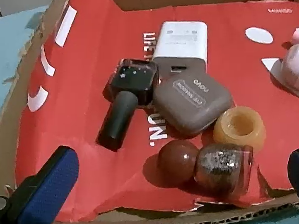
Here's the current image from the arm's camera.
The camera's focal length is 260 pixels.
Set the gripper width for the brown ball at column 178, row 163: how wide is it in m?
It measures about 0.022 meters.
Camera-to-brown case at column 192, row 104 range in m?
0.173 meters or so.
For this image, determine the depth of the black nail-polish bottle at column 128, row 98. I need it in m.
0.178 meters or so.
Estimate, in the real 3D scene, the distance from the glitter jar at column 224, row 168 to the brown case at column 192, row 104. I need it in m.
Roughly 0.054 meters in a straight line.
